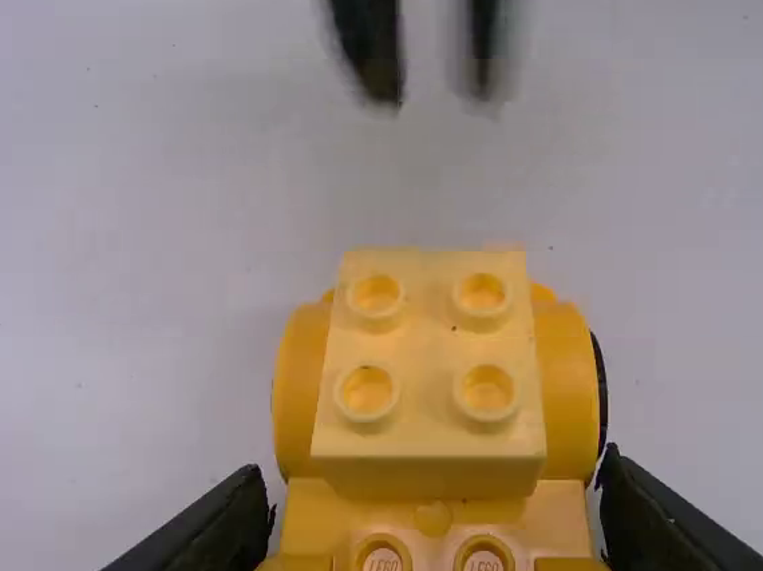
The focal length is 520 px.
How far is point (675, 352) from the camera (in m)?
0.126
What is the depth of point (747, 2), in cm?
21.1
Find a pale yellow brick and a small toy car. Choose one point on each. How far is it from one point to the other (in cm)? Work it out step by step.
Pale yellow brick: at (430, 334), depth ≈ 8.0 cm
Small toy car: at (305, 515), depth ≈ 8.4 cm
Gap across the image ≈ 3.5 cm
Depth gap = 8.4 − 8.0 = 0.4 cm
Total distance = √(gap across the image² + depth gap²) = √(3.5² + 0.4²) = 3.5 cm
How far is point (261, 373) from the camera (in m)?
0.126
